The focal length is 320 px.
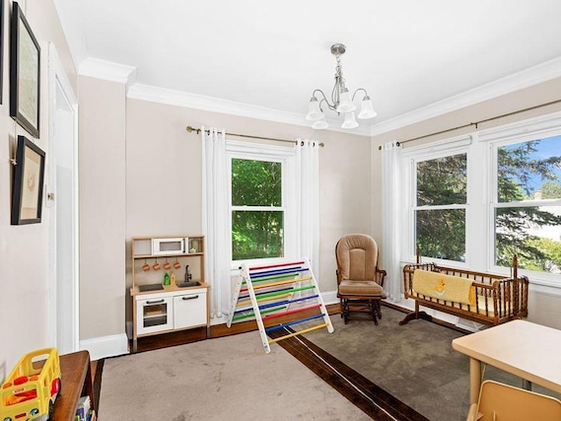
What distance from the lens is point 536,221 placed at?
3.09m

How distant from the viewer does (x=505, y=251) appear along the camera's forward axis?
3331mm

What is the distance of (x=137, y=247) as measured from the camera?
339cm

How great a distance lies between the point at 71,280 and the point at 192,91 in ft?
7.18

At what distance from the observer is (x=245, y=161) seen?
4.13 metres

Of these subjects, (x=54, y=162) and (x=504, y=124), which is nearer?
(x=54, y=162)

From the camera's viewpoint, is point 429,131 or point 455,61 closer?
point 455,61

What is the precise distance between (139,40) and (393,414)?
10.7ft

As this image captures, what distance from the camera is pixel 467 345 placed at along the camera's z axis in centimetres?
160

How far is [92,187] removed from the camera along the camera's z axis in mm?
2951

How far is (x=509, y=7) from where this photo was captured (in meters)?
2.06

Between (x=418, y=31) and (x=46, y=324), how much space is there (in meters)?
3.00

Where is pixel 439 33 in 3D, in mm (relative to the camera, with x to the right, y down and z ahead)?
(1181, -1318, 2362)

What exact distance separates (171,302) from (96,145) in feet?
5.27

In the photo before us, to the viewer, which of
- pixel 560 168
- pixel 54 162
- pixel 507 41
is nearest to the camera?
pixel 54 162

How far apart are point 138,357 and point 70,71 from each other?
95.6 inches

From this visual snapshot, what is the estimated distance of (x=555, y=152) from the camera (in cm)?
294

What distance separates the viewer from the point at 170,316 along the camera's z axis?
319 cm

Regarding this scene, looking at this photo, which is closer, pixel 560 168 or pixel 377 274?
pixel 560 168

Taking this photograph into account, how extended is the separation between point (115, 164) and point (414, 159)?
360 centimetres

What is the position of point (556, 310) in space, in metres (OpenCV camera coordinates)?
(2.50, 0.90, 2.83)

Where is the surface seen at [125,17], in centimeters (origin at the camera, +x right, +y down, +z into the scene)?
(-107, -134, 228)

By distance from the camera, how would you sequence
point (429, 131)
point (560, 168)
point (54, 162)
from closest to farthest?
point (54, 162) < point (560, 168) < point (429, 131)
